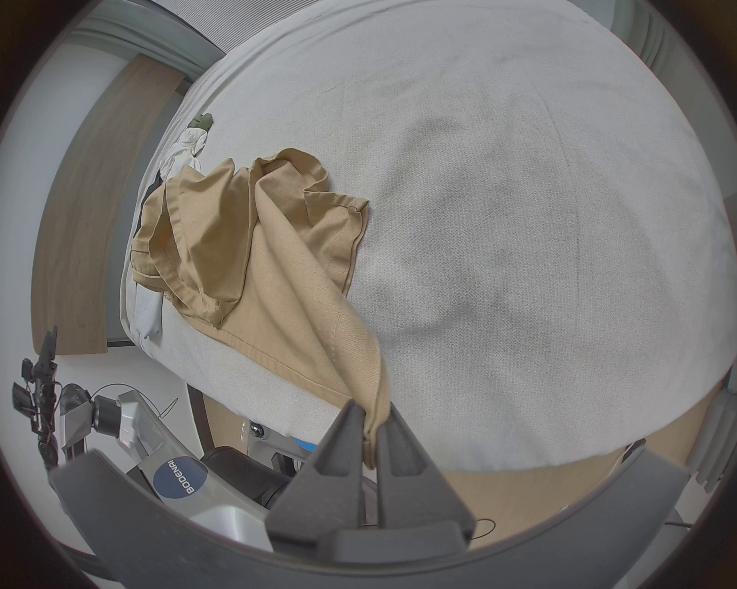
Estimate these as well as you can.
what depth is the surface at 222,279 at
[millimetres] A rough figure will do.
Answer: 191
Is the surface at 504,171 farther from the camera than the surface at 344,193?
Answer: Nope.
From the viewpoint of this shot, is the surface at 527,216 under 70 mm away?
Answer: Nope.
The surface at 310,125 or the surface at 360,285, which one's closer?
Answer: surface at 360,285
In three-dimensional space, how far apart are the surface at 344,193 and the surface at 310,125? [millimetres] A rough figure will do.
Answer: 128
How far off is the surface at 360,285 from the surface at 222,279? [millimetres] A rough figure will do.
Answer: 158
